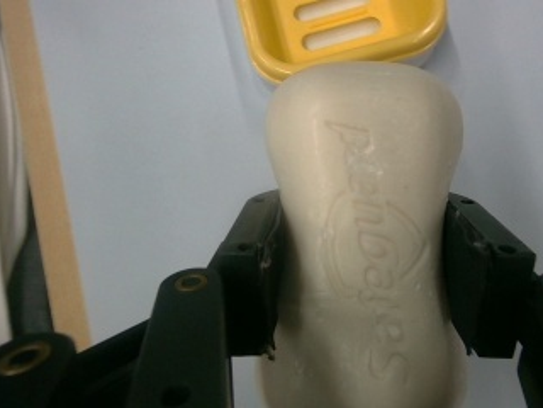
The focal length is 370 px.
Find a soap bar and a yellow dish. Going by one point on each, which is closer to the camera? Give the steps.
Soap bar: at (365, 118), depth ≈ 7.3 cm
Yellow dish: at (302, 33), depth ≈ 19.4 cm
Compare the depths: 7.3 < 19.4
Closer to the camera: soap bar
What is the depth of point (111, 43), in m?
0.211
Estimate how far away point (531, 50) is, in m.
0.201
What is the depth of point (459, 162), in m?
0.196
